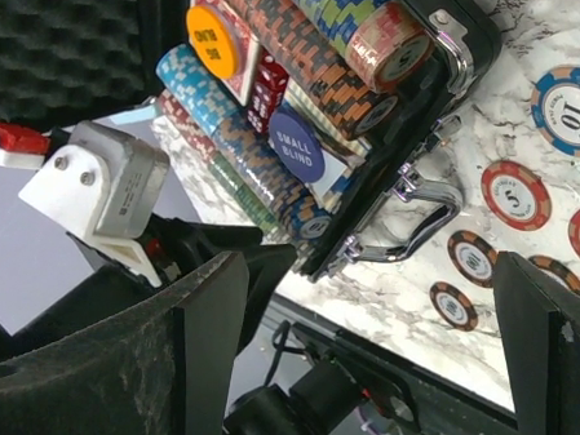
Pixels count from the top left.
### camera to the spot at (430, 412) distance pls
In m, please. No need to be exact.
0.51 m from the camera.

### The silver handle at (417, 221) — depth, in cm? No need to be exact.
Somewhere near 35 cm.

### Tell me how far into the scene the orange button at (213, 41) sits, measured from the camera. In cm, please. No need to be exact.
About 36 cm.

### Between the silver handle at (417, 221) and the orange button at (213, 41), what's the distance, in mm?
171 mm or so.

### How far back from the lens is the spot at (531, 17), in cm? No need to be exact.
About 20 cm.

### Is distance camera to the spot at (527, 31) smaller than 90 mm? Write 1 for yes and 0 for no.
0

